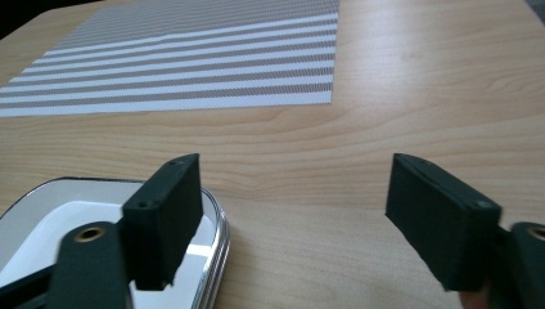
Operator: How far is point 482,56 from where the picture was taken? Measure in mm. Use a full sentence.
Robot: The estimated depth of point 482,56 from the camera is 217 mm.
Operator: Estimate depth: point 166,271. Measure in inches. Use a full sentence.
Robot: Measured from the camera, point 166,271 is 2.7 in away.
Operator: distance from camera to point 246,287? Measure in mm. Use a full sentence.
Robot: Point 246,287 is at a depth of 145 mm.
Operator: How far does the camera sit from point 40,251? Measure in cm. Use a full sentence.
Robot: The camera is separated from point 40,251 by 18.1 cm.
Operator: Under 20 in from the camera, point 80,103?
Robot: yes
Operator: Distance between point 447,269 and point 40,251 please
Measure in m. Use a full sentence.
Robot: The 3D distance between point 447,269 and point 40,251 comes to 0.228 m.
